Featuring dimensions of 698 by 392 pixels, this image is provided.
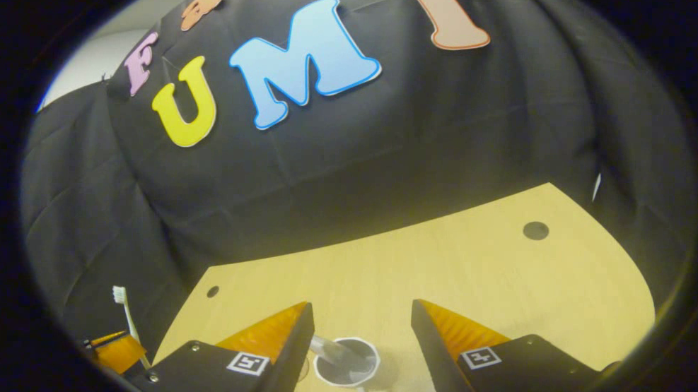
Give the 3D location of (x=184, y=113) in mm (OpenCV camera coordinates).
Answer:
(-537, -311, 548)

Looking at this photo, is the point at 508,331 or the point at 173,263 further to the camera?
the point at 173,263

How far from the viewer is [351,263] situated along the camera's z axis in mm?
466

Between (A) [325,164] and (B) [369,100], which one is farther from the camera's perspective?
(A) [325,164]

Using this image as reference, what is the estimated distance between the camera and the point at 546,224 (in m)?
0.31

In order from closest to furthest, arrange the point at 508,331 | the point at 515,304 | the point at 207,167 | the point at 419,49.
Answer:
1. the point at 508,331
2. the point at 515,304
3. the point at 419,49
4. the point at 207,167

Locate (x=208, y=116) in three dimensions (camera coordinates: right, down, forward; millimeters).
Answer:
(-410, -268, 535)

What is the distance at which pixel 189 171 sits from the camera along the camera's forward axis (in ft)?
2.04

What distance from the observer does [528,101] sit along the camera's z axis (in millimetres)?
369

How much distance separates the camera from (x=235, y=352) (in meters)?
0.07

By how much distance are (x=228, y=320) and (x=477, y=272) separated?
0.54 metres

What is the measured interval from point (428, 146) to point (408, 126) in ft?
0.22

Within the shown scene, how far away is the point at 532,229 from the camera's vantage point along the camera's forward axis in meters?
0.32

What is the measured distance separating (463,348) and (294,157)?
0.53 m

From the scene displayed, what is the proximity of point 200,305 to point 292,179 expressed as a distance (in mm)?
503

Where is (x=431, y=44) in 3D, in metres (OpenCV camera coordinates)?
(0.166, -0.368, 0.355)

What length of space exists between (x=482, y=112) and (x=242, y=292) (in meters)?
0.76

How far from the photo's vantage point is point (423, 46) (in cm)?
35.9

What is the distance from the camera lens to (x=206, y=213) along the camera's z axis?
0.68m

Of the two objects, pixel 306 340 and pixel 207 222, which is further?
pixel 207 222

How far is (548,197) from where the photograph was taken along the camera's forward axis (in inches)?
14.53

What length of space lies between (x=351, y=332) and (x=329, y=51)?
609mm

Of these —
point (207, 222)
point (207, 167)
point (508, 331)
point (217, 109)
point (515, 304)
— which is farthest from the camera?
point (207, 222)
